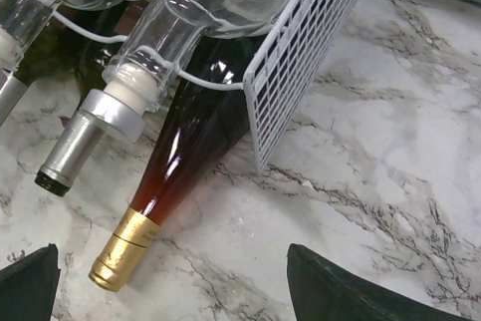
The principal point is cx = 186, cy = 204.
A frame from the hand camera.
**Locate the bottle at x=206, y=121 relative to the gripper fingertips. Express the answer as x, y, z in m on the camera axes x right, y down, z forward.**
[0.021, -0.081, 0.140]

